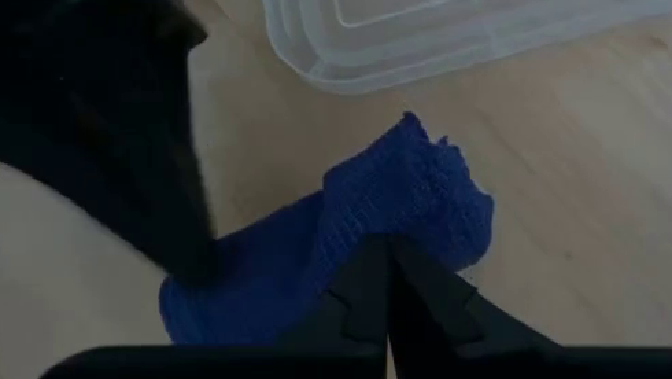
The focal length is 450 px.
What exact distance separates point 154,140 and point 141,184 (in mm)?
12

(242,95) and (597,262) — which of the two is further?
(242,95)

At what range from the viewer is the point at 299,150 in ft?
0.64

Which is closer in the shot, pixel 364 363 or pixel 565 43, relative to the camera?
pixel 364 363

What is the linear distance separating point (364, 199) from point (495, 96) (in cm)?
9.1

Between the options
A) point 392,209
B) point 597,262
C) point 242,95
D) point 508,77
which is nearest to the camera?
point 392,209

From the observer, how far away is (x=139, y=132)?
115 millimetres

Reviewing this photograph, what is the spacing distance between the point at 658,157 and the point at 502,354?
0.505 ft

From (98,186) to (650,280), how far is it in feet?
0.58

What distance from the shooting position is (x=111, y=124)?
0.11 m

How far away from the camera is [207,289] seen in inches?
5.31

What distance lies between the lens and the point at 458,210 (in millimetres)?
115

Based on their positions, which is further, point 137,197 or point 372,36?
point 372,36

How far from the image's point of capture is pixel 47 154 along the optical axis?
110 mm

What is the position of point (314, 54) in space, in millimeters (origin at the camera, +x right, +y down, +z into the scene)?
(-10, -62, 202)

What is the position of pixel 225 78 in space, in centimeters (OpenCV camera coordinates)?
(-5.3, -5.3, 21.1)

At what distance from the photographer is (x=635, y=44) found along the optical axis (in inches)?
6.63

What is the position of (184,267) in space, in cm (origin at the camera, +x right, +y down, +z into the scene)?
(-4.4, 2.2, 13.0)

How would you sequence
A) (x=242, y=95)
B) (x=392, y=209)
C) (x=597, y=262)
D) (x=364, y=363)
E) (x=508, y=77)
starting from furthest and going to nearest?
(x=242, y=95)
(x=508, y=77)
(x=597, y=262)
(x=392, y=209)
(x=364, y=363)

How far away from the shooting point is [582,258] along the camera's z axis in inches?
6.24

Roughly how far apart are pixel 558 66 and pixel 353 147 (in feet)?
0.29

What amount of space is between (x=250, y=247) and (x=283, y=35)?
0.11 m

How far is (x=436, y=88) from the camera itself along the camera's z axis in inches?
7.26
